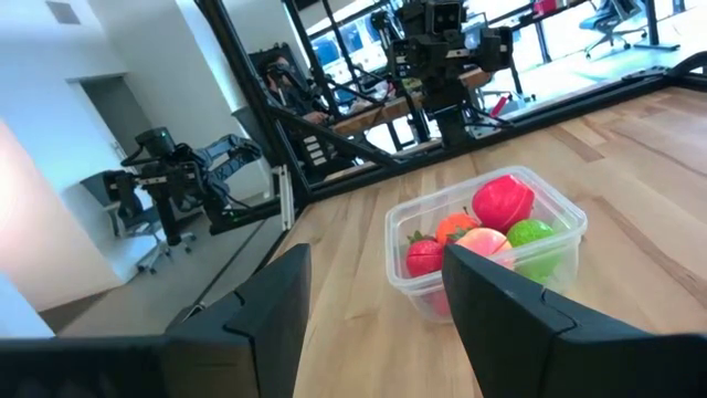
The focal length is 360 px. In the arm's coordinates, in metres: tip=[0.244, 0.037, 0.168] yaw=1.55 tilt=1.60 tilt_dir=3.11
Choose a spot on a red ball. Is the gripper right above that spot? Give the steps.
Red ball: at (502, 202)
Where the gripper would land: below the picture
Error right in the picture ≈ 0.106 m
Error up in the picture ≈ 0.251 m
Picture right, in the arm's axes = (cos(yaw), sin(yaw)) = (cos(1.55), sin(1.55)) = (0.021, 1.000)
Picture up, in the arm's axes = (-sin(yaw), cos(yaw)) = (-1.000, 0.021)
Move = error right · picture right + error up · picture up = 0.106 · (0.021, 1.000) + 0.251 · (-1.000, 0.021) = (-0.249, 0.111) m
Goal = tip + move = (0.244, 0.037) + (-0.249, 0.111) = (-0.005, 0.148) m
Distance to move = √((-0.249)² + 0.111²) = 0.273 m
Lined up (within 0.02 m)? 0.273 ≥ 0.02, so no
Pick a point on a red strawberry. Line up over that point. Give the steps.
Red strawberry: at (425, 252)
Where the gripper would land: below the picture
Error right in the picture ≈ 0.014 m
Error up in the picture ≈ 0.238 m
Picture right, in the arm's axes = (cos(yaw), sin(yaw)) = (cos(1.55), sin(1.55)) = (0.021, 1.000)
Picture up, in the arm's axes = (-sin(yaw), cos(yaw)) = (-1.000, 0.021)
Move = error right · picture right + error up · picture up = 0.014 · (0.021, 1.000) + 0.238 · (-1.000, 0.021) = (-0.238, 0.019) m
Goal = tip + move = (0.244, 0.037) + (-0.238, 0.019) = (0.006, 0.056) m
Distance to move = √((-0.238)² + 0.019²) = 0.239 m
Already lined up (within 0.02 m)? 0.239 ≥ 0.02, so no
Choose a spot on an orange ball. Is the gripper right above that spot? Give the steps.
Orange ball: at (460, 221)
Where the gripper would land: below the picture
Error right in the picture ≈ 0.061 m
Error up in the picture ≈ 0.267 m
Picture right, in the arm's axes = (cos(yaw), sin(yaw)) = (cos(1.55), sin(1.55)) = (0.021, 1.000)
Picture up, in the arm's axes = (-sin(yaw), cos(yaw)) = (-1.000, 0.021)
Move = error right · picture right + error up · picture up = 0.061 · (0.021, 1.000) + 0.267 · (-1.000, 0.021) = (-0.266, 0.067) m
Goal = tip + move = (0.244, 0.037) + (-0.266, 0.067) = (-0.022, 0.104) m
Distance to move = √((-0.266)² + 0.067²) = 0.274 m
Lined up (within 0.02 m)? 0.274 ≥ 0.02, so no
